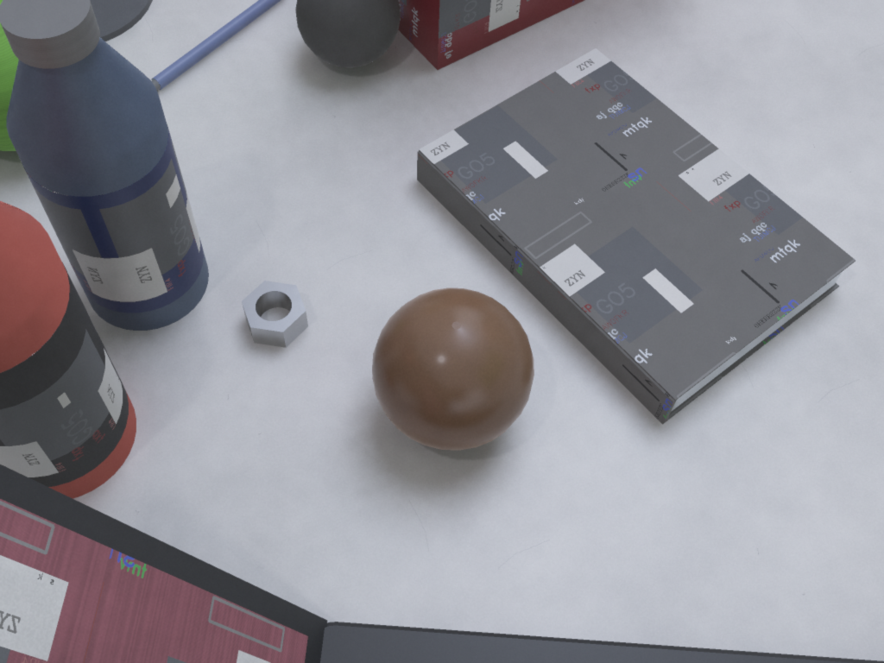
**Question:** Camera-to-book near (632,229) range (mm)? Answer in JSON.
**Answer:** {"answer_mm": 468}

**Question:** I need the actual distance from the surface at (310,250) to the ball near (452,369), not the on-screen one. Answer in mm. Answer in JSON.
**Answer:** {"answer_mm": 136}

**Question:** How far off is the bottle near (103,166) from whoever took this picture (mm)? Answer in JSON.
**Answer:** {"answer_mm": 364}

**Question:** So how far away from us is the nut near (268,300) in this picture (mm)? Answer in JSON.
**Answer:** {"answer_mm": 458}

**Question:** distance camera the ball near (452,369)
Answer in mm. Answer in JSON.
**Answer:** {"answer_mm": 378}

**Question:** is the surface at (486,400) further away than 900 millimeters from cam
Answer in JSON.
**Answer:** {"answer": false}

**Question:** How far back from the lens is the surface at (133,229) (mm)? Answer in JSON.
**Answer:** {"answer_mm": 397}

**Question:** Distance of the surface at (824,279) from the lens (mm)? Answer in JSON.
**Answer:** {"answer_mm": 456}

